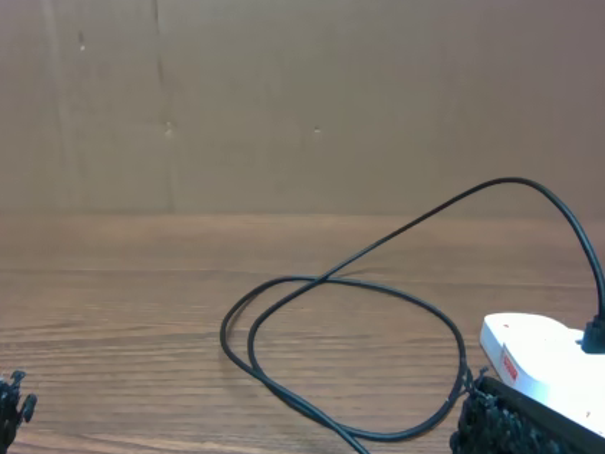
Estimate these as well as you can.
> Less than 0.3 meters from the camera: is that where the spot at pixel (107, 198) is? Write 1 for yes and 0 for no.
0
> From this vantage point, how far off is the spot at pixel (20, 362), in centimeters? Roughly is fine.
Around 35 centimeters
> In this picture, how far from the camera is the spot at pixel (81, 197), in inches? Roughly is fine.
Around 24 inches
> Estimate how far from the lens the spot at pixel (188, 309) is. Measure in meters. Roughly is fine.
Around 0.42 meters
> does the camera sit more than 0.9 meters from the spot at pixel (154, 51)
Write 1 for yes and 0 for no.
0
